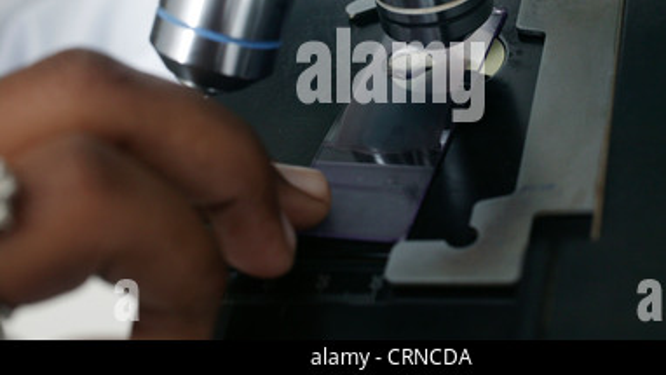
distance from the spot at (206, 145) to the blue ring on objective at (220, 35) is roughly 1.0 inches
As far as I can tell, the blue ring on objective at (220, 35) is 10.1 inches from the camera.
The range from the camera to the spot at (206, 145) is 9.6 inches.
The range from the camera to the spot at (403, 285) is 10.4 inches.
In this image, the depth of the spot at (591, 91) is roughly 11.3 inches.
